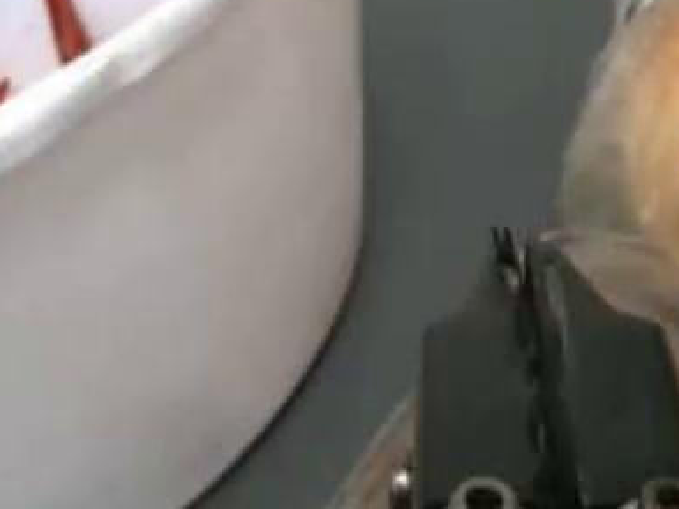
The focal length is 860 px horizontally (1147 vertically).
Tell me how far into the scene the point at <281, 187> sits, measured from the camera.
A: 18.3 cm B: 28.0 cm C: 12.0 cm D: 42.7 cm
A: 18.3 cm
Tell me how far into the scene the point at <52, 418> sits, measured from the camera.
A: 16.3 cm B: 26.6 cm
A: 16.3 cm
Tell me how far into the scene the point at <131, 138> sits, measured from the camera.
A: 14.6 cm B: 27.1 cm
A: 14.6 cm
Tell me how far into the scene the point at <20, 379> sits, measured from the camera.
A: 159.2 cm B: 33.8 cm C: 73.3 cm D: 15.5 cm
D: 15.5 cm
Tell me how far into the scene the point at <131, 233> sits, measured from the camera.
A: 15.5 cm B: 26.5 cm C: 9.1 cm D: 5.3 cm
A: 15.5 cm
Tell me how far into the scene the point at <641, 80> sits, measured from the camera.
A: 18.6 cm B: 37.0 cm
A: 18.6 cm
Would the point at <432, 78> be more than 13 cm from the camera in this shot?
A: Yes B: No
A: Yes
